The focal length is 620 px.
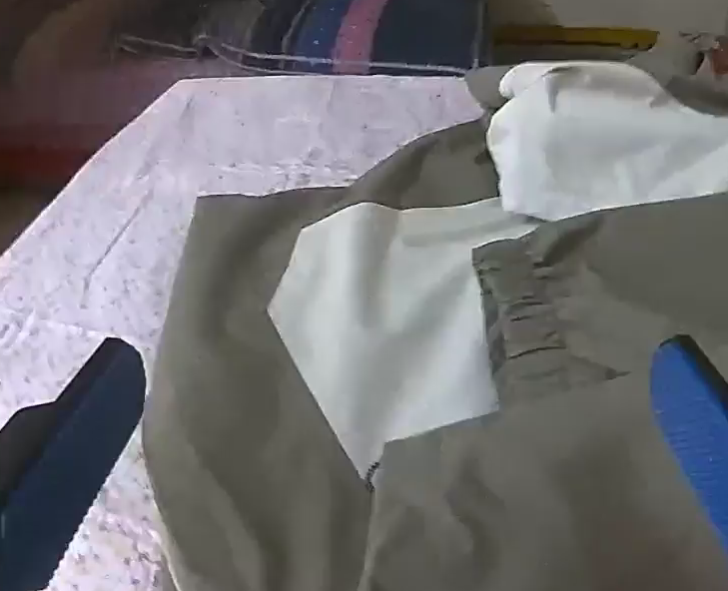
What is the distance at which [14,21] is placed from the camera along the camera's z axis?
1.734 m

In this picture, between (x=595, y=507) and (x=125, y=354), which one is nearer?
(x=125, y=354)

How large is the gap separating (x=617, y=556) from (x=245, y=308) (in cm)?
21.1

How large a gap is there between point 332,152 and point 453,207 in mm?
148

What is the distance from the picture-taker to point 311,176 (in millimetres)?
458

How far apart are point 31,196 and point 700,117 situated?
74.62 inches

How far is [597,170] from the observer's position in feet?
1.076

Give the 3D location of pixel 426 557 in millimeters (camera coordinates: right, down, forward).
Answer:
(19, 84, 183)

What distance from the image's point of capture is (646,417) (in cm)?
19.8

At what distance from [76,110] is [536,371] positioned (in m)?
1.601

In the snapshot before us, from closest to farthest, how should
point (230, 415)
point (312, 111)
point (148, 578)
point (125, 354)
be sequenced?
point (125, 354) → point (148, 578) → point (230, 415) → point (312, 111)

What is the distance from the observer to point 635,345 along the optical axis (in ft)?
0.770

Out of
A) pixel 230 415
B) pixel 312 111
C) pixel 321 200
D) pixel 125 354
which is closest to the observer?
pixel 125 354

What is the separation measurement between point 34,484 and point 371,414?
205 mm

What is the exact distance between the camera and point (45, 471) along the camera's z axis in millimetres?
76

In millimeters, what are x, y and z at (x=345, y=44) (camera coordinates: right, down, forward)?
(-46, -562, 1307)

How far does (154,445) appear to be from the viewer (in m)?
0.250

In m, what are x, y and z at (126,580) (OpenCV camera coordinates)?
(-0.097, 0.122, 0.222)

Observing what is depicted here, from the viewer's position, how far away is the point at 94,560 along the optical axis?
0.751ft

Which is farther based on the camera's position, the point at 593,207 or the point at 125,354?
the point at 593,207

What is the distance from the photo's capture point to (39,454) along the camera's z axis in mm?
76

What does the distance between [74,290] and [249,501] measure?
0.688ft

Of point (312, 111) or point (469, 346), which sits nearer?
point (469, 346)
